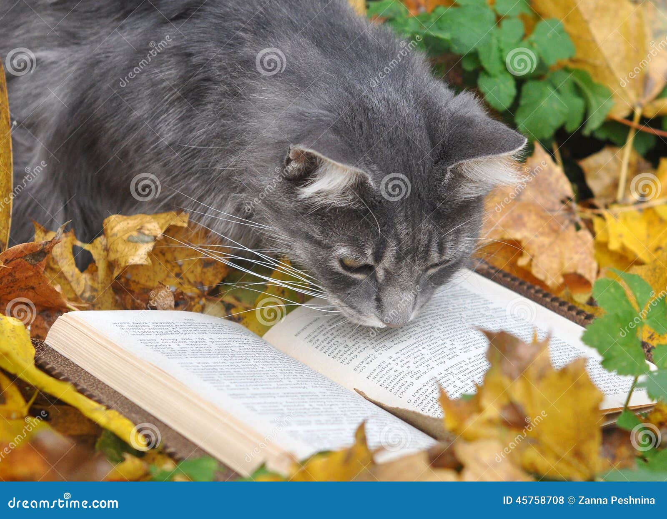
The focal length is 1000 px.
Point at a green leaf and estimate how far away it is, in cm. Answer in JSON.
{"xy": [616, 330], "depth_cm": 43.9}
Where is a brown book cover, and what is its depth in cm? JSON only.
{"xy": [185, 445], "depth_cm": 41.4}
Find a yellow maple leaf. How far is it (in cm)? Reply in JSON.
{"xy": [533, 410], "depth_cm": 42.1}
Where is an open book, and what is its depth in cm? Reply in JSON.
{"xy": [313, 368], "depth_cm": 48.9}
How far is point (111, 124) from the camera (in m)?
0.566
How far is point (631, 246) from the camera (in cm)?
62.7
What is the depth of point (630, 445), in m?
0.448
